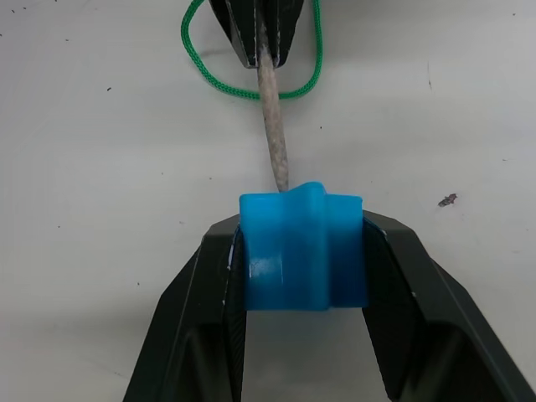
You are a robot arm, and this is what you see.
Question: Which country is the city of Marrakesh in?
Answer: Marrakesh is in Morocco.

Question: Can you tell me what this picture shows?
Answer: Black gripper fingers hold a glossy blue piece above a pale surface, with a thin greyish rod, another dark tool-like part and a green cord beyond it.

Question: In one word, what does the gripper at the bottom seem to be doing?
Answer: Grasping

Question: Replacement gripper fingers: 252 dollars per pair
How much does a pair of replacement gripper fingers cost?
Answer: A pair costs 252 dollars.

Question: Tell me the width of the blue block located at (301, 252) in the real world. Report lengths in mm. Answer in a sentence.
Answer: The breadth of the blue block located at (301, 252) is about 28 mm.

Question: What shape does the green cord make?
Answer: A rounded, U-shaped loop

